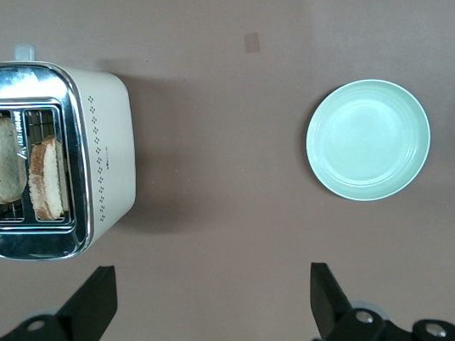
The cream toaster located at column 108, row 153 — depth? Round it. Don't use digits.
forty-five centimetres

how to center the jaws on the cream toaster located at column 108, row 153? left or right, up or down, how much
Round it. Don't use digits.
seventeen centimetres to the left; three centimetres up

